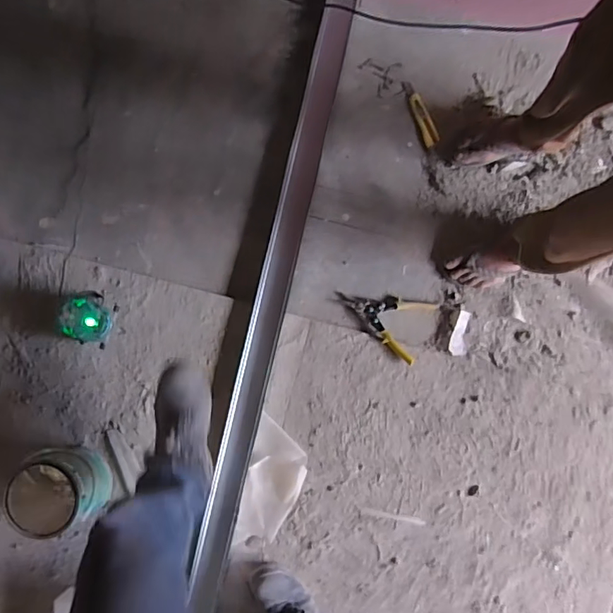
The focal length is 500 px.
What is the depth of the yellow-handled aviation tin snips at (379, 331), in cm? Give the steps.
Endpoints: (336, 294), (440, 307)
Real size: about 24.9 cm
Size in pixels = sqrt((440 - 336)^2 + (307 - 294)^2) = 105 px
Distance = focal length * real size / size in pixels = 500 * 24.9 / 105 = 118.6 cm
